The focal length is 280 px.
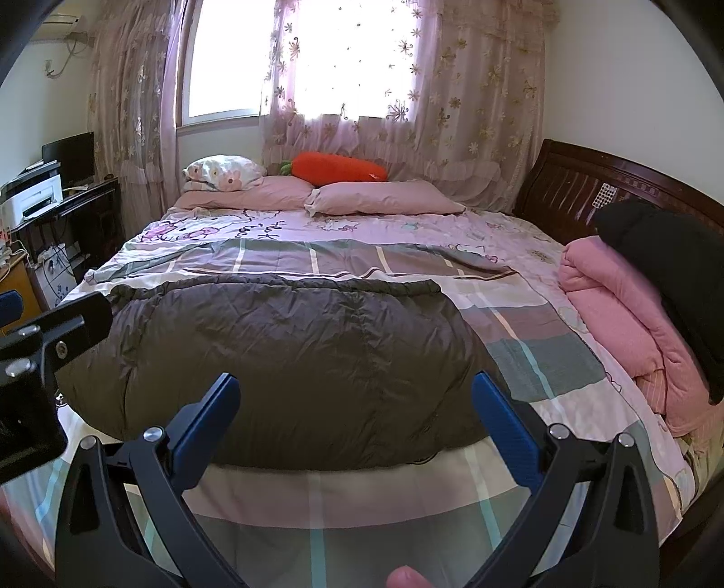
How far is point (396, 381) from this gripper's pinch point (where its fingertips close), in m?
0.217

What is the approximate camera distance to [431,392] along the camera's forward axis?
329 millimetres

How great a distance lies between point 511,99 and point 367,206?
1.438 m

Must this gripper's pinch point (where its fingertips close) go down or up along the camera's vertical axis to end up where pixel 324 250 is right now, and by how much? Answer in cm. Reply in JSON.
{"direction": "up", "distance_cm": 17.7}

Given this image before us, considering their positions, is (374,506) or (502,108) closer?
(374,506)

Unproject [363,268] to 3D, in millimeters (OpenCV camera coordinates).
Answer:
(14, -76, 826)

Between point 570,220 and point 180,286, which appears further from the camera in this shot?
point 570,220

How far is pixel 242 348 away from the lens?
0.308m

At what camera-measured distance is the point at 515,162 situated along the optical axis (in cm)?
167.4

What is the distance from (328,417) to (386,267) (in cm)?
62.4

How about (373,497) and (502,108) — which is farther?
(502,108)

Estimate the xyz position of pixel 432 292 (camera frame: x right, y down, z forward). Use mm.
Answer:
(131, -2, 480)

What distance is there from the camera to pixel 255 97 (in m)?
1.424

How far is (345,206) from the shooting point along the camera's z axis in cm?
131.7

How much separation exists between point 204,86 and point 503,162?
7.388 feet

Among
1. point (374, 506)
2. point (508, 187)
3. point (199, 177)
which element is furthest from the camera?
point (508, 187)

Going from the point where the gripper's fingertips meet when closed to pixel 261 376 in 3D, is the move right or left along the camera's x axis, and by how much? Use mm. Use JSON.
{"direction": "left", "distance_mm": 111}

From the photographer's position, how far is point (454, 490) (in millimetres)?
304

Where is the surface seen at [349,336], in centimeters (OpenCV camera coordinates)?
(-1.2, 5.5, 35.4)

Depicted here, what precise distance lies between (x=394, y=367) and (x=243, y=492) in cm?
27.2

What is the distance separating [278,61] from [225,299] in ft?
5.579

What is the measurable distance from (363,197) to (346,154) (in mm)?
533

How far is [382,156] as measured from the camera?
1682mm

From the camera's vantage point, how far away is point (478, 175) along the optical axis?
172.0 cm

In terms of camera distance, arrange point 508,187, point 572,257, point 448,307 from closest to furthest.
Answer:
point 448,307 → point 572,257 → point 508,187

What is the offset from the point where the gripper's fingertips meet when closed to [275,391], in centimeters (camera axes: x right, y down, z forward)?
(-9.4, 7.3, 15.8)

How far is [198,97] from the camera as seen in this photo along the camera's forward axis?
1.370 meters
